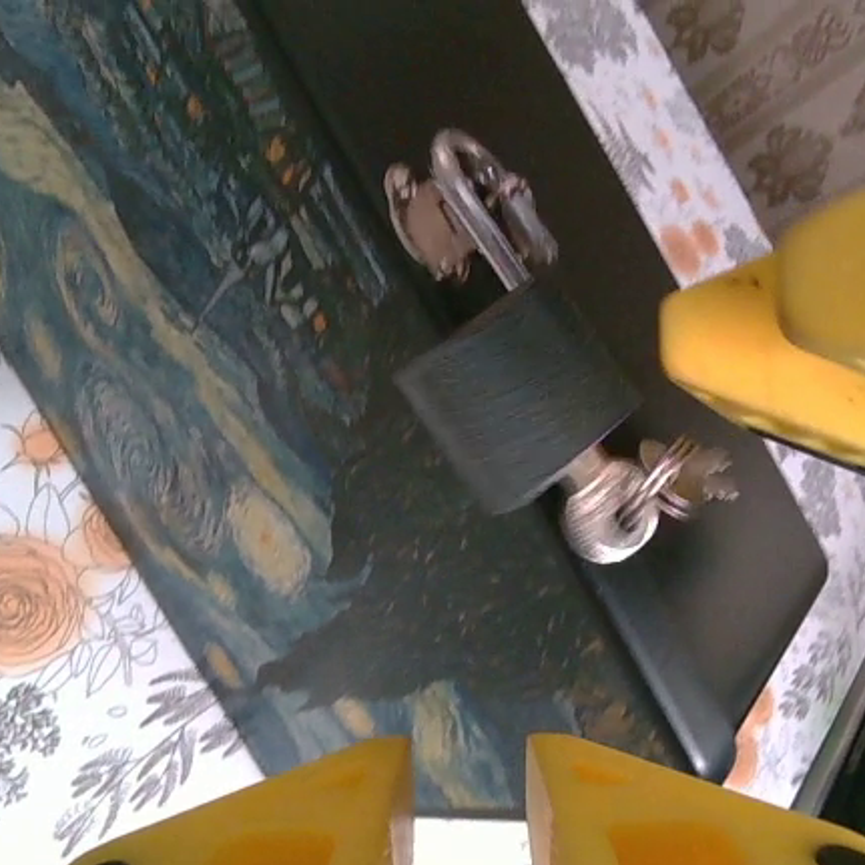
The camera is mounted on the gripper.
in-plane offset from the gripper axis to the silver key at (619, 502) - 2.5 centimetres right; 1.2 centimetres up
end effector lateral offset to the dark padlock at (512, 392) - 0.7 centimetres right
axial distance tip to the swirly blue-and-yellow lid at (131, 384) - 13.2 centimetres
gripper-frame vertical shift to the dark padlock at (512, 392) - 3.1 centimetres up
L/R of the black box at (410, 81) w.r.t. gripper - Left
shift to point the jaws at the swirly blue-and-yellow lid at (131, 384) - 9.1 centimetres left; 0.4 centimetres up
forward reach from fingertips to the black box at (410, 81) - 10.0 centimetres
